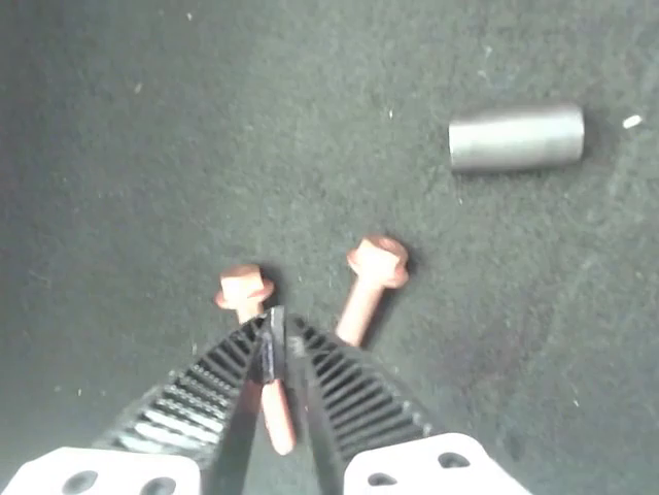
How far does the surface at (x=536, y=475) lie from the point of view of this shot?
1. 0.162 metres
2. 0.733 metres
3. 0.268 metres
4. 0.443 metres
1. 0.162 metres
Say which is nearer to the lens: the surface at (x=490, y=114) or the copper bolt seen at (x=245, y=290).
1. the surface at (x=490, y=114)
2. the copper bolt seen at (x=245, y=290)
1. the surface at (x=490, y=114)
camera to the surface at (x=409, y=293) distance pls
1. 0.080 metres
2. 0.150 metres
2. 0.150 metres
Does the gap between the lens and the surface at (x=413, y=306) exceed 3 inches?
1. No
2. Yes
2. Yes
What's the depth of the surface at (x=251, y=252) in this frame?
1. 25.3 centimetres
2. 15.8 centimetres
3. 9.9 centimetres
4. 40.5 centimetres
2. 15.8 centimetres
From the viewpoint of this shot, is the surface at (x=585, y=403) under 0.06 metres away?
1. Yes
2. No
2. No
